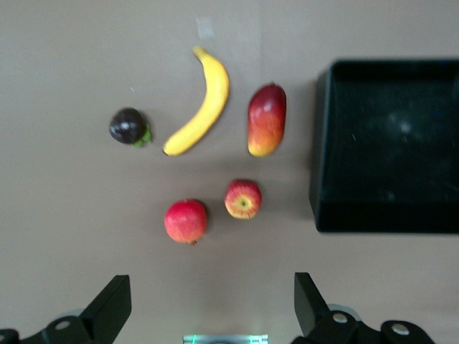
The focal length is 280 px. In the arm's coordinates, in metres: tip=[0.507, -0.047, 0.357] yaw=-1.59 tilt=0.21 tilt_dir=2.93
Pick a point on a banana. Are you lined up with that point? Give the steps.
Banana: pixel (198, 125)
Going straight down, the gripper lands at: (233, 150)
Offset right in the image ≈ -0.057 m
Offset up in the image ≈ 0.052 m
Image right, in the arm's axes = (cos(yaw), sin(yaw)) = (cos(-1.59), sin(-1.59)) = (-0.019, -1.000)
Image up, in the arm's axes = (-sin(yaw), cos(yaw)) = (1.000, -0.019)
Move = offset right · image right + offset up · image up = -0.057 · (-0.019, -1.000) + 0.052 · (1.000, -0.019) = (0.053, 0.056) m
New position = tip + move = (0.507, -0.047) + (0.053, 0.056) = (0.560, 0.009) m
Distance to move = √(0.053² + 0.056²) = 0.077 m
Lined up (within 0.02 m)? 0.077 ≥ 0.02, so no
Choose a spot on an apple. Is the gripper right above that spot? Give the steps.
Apple: pixel (242, 198)
Going straight down, the gripper lands at: (233, 150)
Offset right in the image ≈ 0.015 m
Offset up in the image ≈ -0.071 m
Image right, in the arm's axes = (cos(yaw), sin(yaw)) = (cos(-1.59), sin(-1.59)) = (-0.019, -1.000)
Image up, in the arm's axes = (-sin(yaw), cos(yaw)) = (1.000, -0.019)
Move = offset right · image right + offset up · image up = 0.015 · (-0.019, -1.000) + (-0.071) · (1.000, -0.019) = (-0.071, -0.014) m
New position = tip + move = (0.507, -0.047) + (-0.071, -0.014) = (0.436, -0.061) m
Distance to move = √((-0.071)² + (-0.014)²) = 0.072 m
Lined up (within 0.02 m)? 0.072 ≥ 0.02, so no
